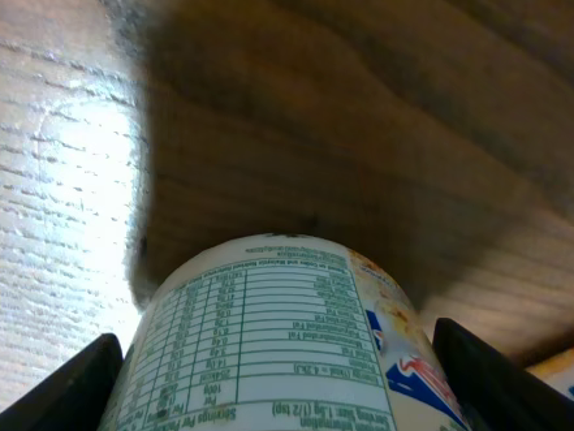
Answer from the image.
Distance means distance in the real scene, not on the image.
The straight-line distance between the spot at (107, 330) and the spot at (400, 24) is 10 centimetres.
The straight-line distance between the spot at (555, 302) and the spot at (253, 119) is 9 centimetres.
The straight-line distance between the spot at (469, 419) and the spot at (271, 261) is 5 centimetres.
The distance between the lens and the spot at (271, 261) is 8 centimetres.
